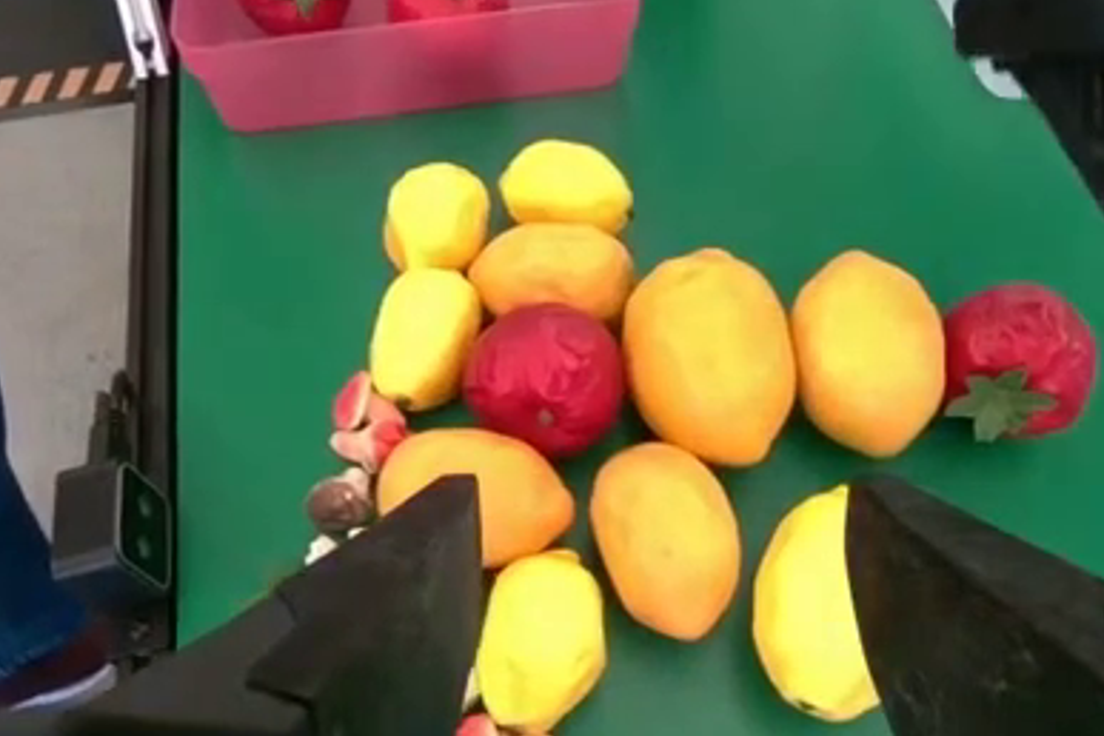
With the gripper opened to 1 inch, will the red strawberry @ <1016, 329> fit between the fingers?
(A) Yes
(B) No
Answer:
B
Camera distance of the red strawberry @ <1016, 329>?
(A) 10.9 inches
(B) 16.2 inches
(C) 5.0 inches
(D) 7.4 inches
Answer:
B
I'm curious how wide the fruit @ <660, 512> is.
(A) 0.6 inches
(B) 2.1 inches
(C) 1.2 inches
Answer:
B
